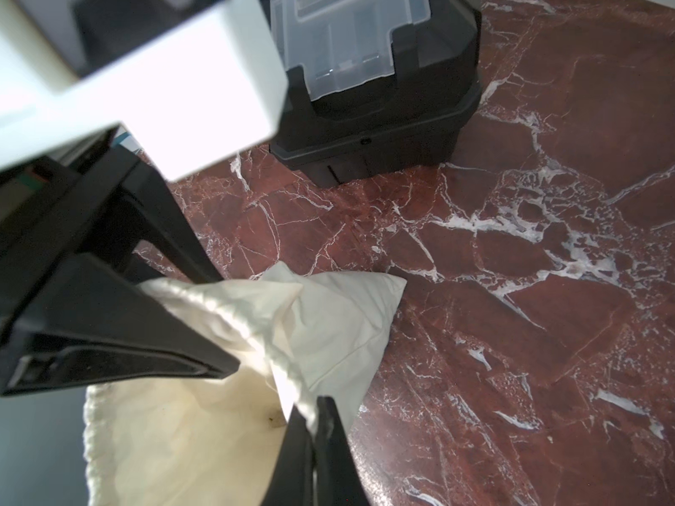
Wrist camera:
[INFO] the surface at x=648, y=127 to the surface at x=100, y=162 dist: 18.6 inches
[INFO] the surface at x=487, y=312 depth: 12.9 inches
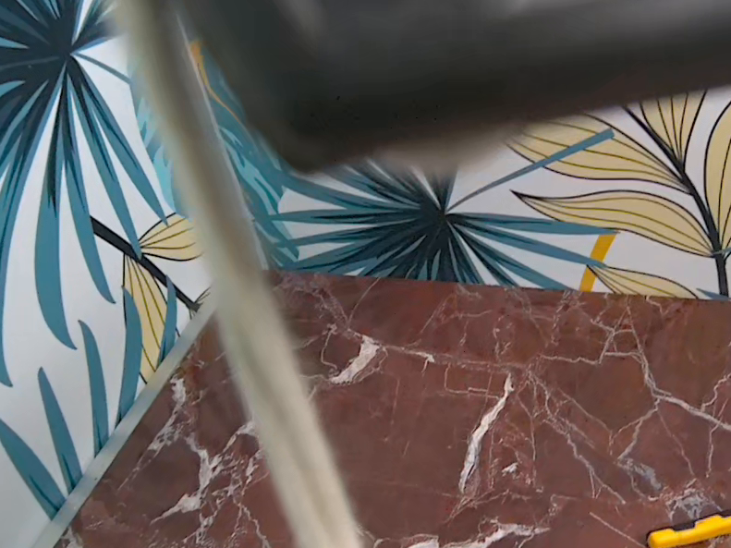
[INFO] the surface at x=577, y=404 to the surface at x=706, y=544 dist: 6.0 inches
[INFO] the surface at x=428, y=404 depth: 22.1 inches
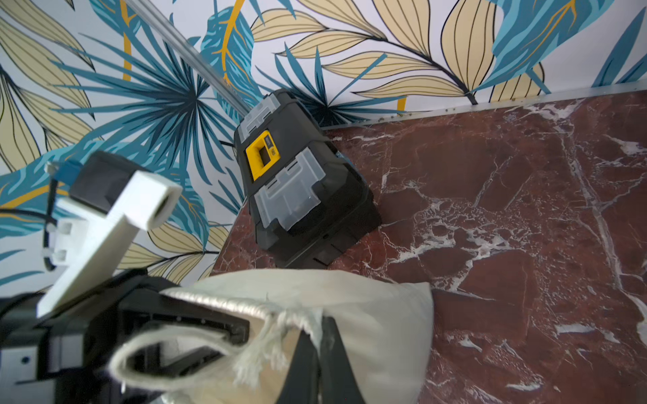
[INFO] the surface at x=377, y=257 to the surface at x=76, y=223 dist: 16.1 inches
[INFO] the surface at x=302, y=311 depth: 3.6 inches
